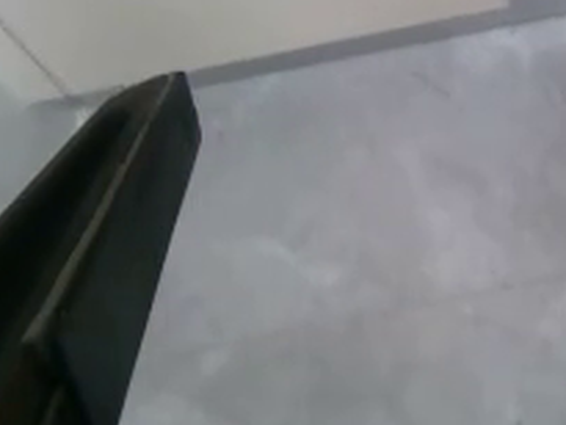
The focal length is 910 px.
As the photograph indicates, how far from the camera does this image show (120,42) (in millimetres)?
752

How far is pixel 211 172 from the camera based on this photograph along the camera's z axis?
87.9cm

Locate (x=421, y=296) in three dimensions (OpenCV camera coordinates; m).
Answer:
(0.122, 0.074, 0.795)

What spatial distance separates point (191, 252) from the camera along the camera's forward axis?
2.806ft

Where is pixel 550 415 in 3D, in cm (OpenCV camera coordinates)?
(22.1, 16.8, 73.3)

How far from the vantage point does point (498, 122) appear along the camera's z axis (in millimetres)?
835

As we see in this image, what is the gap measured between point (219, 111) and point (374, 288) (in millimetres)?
233

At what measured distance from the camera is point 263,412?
31.19 inches

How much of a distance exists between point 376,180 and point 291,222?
3.42 inches

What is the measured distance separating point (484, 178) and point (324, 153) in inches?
6.03

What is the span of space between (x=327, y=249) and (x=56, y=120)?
264mm

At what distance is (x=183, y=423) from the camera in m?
0.81

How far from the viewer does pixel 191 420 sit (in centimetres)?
80.5

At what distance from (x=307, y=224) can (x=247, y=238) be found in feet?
0.18

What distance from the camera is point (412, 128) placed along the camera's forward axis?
33.52 inches

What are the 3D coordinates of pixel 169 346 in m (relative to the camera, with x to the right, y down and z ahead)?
(-0.093, 0.115, 0.831)

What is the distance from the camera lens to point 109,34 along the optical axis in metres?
0.74

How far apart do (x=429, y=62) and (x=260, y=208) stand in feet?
0.71
